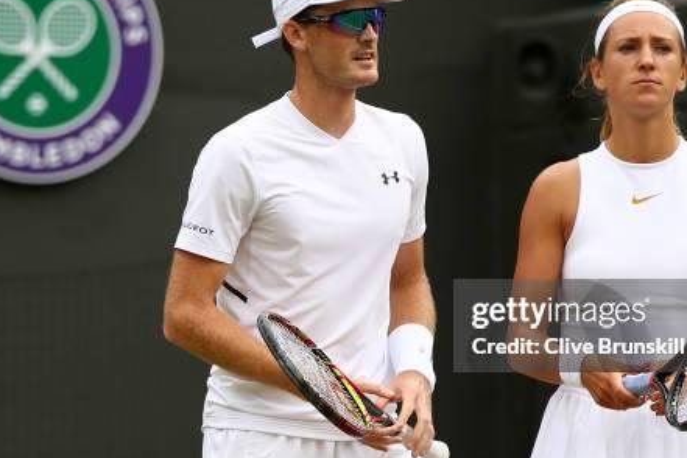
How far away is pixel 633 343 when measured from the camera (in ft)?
32.3

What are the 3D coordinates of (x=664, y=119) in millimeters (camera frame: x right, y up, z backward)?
(767, 262, -9823)

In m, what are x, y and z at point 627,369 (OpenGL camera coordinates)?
(0.66, -0.33, -9.60)

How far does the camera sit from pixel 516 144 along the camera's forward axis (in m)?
15.0

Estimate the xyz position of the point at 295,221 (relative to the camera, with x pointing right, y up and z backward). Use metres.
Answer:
(-0.11, 0.02, -9.20)

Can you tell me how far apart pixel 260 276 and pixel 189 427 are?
17.7 feet

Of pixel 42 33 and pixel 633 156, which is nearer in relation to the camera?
pixel 633 156

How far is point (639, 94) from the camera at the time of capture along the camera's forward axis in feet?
31.8

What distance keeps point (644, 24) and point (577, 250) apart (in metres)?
0.58

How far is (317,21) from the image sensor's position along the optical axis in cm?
940

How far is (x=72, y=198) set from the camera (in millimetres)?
14248

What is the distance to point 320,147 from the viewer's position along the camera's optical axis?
9.38 meters

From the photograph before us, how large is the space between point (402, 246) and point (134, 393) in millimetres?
4722

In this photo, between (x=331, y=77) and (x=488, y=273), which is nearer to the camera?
(x=331, y=77)

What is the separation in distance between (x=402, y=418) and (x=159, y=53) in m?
5.63

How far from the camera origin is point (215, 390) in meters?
9.46

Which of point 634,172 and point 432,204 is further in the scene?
point 432,204

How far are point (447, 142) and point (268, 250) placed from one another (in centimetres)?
605

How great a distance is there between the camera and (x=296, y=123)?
9414mm

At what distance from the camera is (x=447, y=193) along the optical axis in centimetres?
1529

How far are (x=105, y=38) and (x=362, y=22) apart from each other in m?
4.93
